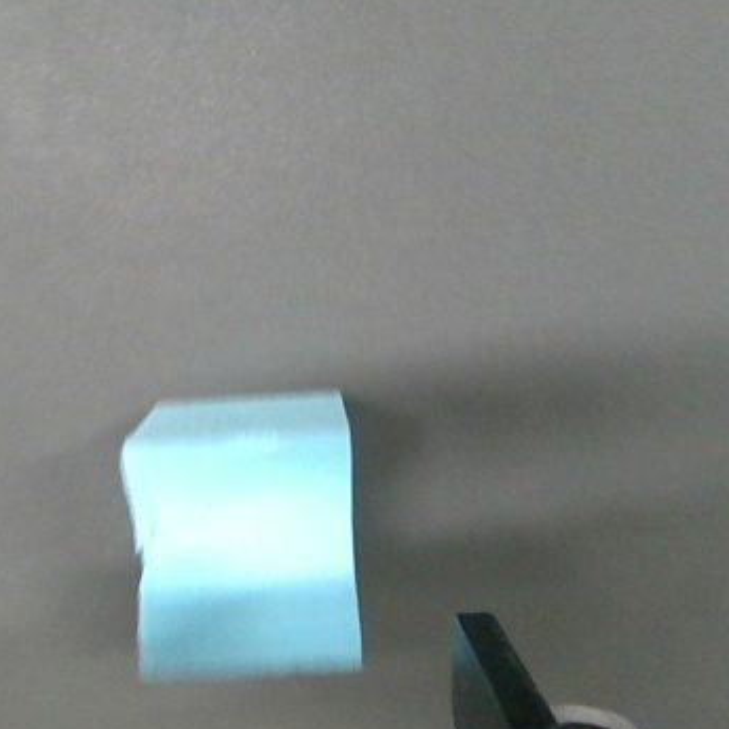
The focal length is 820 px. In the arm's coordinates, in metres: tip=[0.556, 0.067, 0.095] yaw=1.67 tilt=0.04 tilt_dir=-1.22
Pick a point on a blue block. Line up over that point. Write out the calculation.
Blue block: at (246, 537)
Spot straight below the gripper: (234, 587)
Gap right in the image: about 0.003 m
Gap up in the image: about 0.013 m
Image right, in the arm's axes = (cos(yaw), sin(yaw)) = (cos(1.67), sin(1.67)) = (-0.099, 0.995)
Image up, in the arm's axes = (-sin(yaw), cos(yaw)) = (-0.995, -0.099)
Move = gap right * image right + gap up * image up = 0.003 * (-0.099, 0.995) + 0.013 * (-0.995, -0.099) = (-0.013, 0.002) m
New position = tip + move = (0.556, 0.067) + (-0.013, 0.002) = (0.543, 0.069) m
Distance to move = sqrt((-0.013)^2 + 0.002^2) = 0.013 m
Lined up already (within 0.02 m)? 0.013 < 0.02, so yes
